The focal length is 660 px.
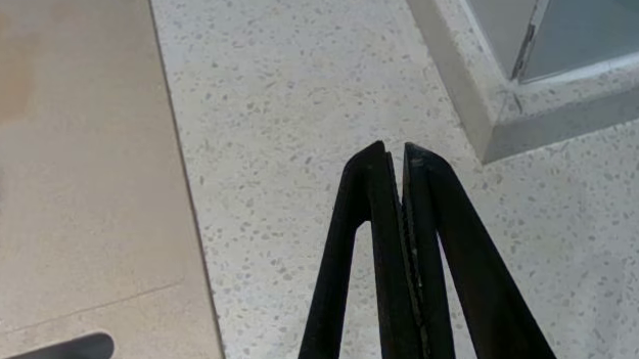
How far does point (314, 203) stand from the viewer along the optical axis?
1.175 feet

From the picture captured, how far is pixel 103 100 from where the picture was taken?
39.1 cm

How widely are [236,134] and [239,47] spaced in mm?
60

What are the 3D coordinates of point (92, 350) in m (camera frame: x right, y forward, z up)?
(-0.113, 0.330, -0.085)

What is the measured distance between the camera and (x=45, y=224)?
1.181 ft

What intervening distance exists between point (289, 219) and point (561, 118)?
152mm

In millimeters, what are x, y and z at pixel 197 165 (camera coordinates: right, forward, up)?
(-68, 373, 8)

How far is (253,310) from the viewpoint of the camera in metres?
0.335

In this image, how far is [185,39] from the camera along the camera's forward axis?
41.0 centimetres

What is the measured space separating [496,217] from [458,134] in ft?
0.174

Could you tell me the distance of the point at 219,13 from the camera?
41.7 cm

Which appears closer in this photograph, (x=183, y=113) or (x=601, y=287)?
(x=601, y=287)

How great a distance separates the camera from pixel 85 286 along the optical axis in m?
0.344

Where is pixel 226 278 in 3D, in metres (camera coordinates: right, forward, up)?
(-0.048, 0.344, -0.051)

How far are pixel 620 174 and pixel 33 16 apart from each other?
0.365 meters

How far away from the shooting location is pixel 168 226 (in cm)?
35.6

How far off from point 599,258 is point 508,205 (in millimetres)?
53

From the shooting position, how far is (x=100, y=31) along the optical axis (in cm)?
41.3

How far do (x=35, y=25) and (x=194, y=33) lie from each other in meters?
0.101
